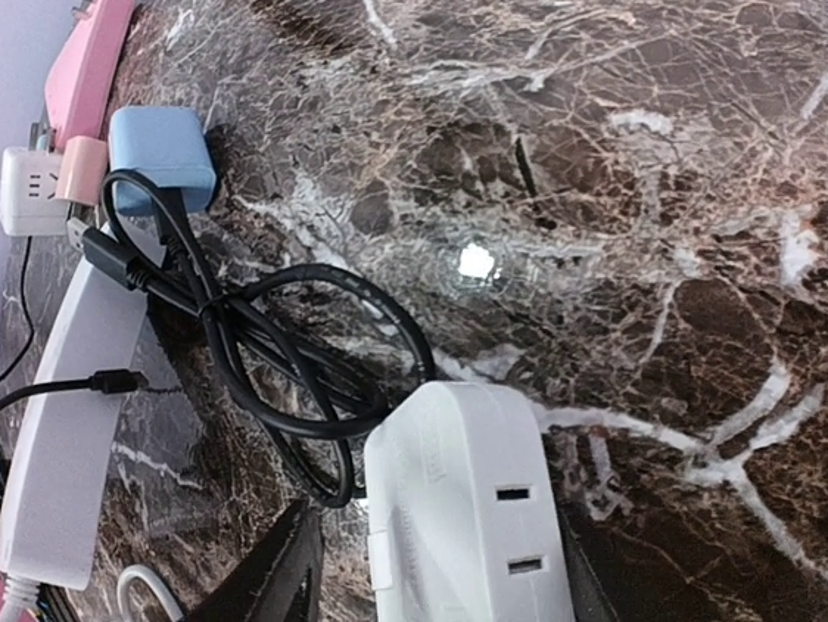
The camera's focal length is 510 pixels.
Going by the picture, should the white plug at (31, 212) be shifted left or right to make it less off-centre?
right
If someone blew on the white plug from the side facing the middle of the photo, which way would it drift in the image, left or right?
left
